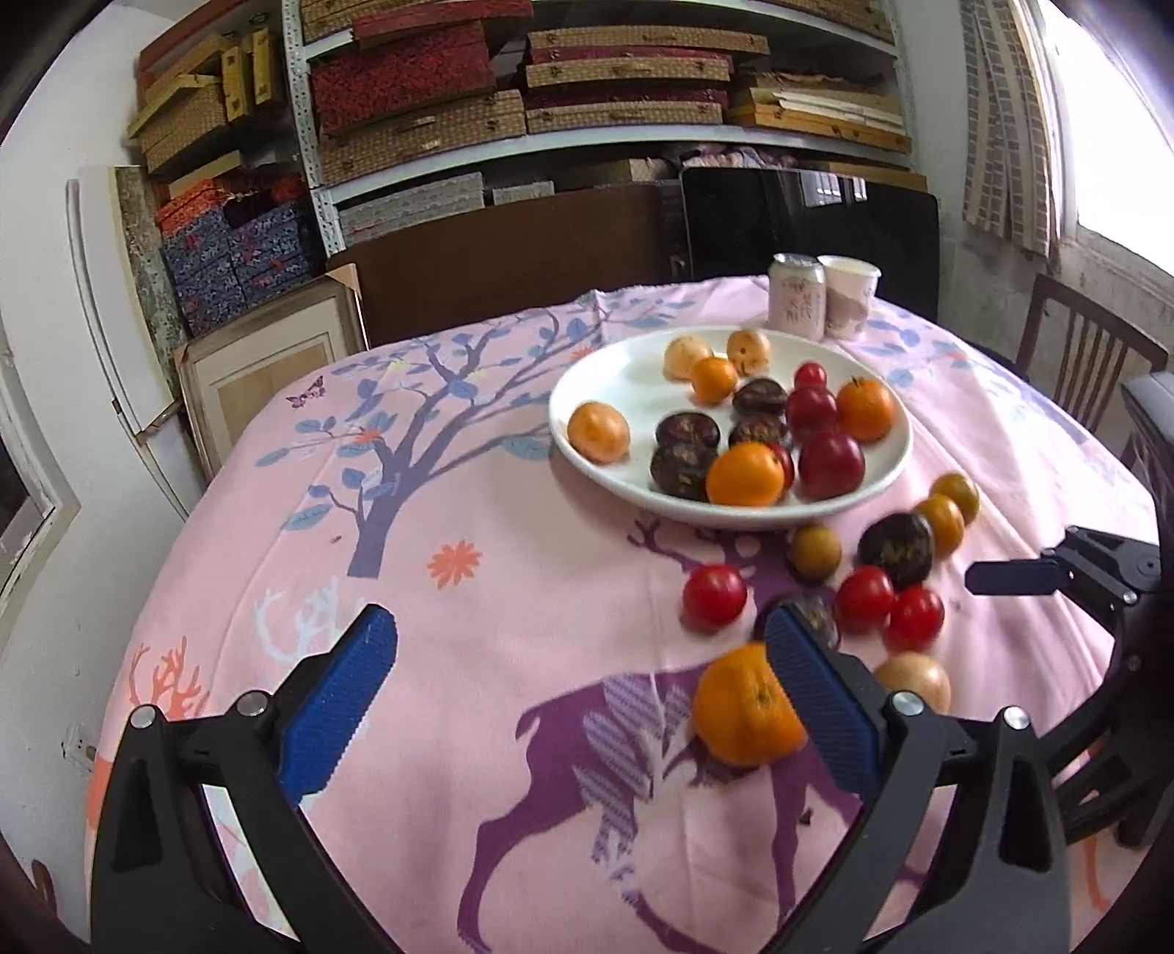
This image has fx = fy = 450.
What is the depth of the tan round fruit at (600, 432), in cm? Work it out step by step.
Physical span: about 4.0 cm
Edges: (572, 415), (627, 450)
Span in the image = sqrt((627 - 572)^2 + (450 - 415)^2) = 65 px
Distance from the camera = focal length * physical span / span in the image = 450 * 4.0 / 65 = 27.7 cm
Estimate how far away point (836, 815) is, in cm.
11.6
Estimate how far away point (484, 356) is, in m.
0.489
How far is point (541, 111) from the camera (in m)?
0.846
